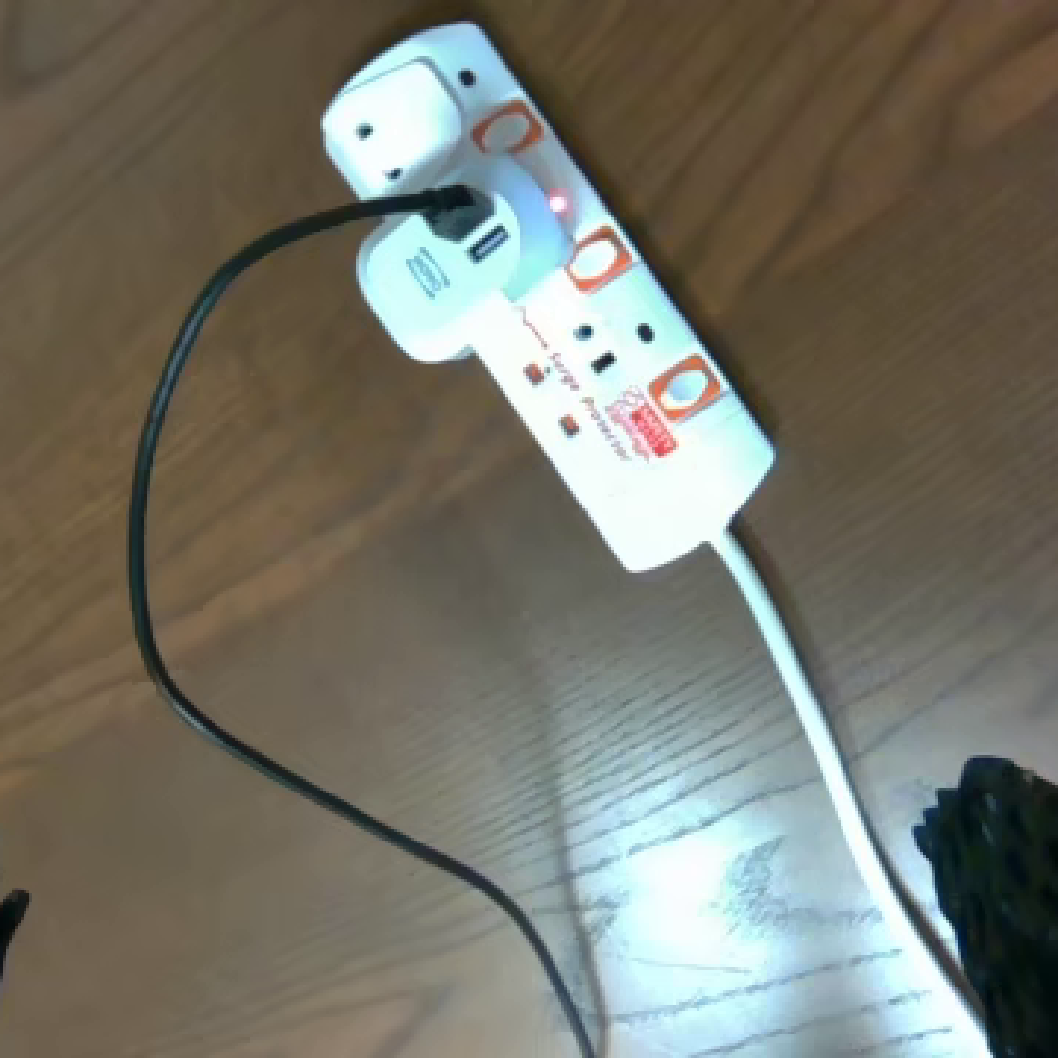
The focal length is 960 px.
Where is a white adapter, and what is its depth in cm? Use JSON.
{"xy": [512, 280], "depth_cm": 30.5}
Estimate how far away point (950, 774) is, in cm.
34.5
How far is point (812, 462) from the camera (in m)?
0.342
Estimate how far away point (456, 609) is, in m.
0.392
